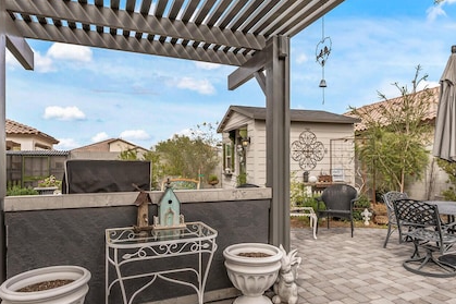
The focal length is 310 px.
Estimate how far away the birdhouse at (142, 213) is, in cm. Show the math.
Endpoints: (142, 190), (142, 231)
Real size ≈ 36.2 cm
Size in pixels = 231 − 190 = 41 px
Depth = focal length × real size / size in pixels = 310 × 36.2 / 41 = 273.7 cm
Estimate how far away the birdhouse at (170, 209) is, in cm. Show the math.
Endpoints: (169, 185), (169, 228)
Real size ≈ 37.8 cm
Size in pixels = 228 − 185 = 43 px
Depth = focal length × real size / size in pixels = 310 × 37.8 / 43 = 272.5 cm
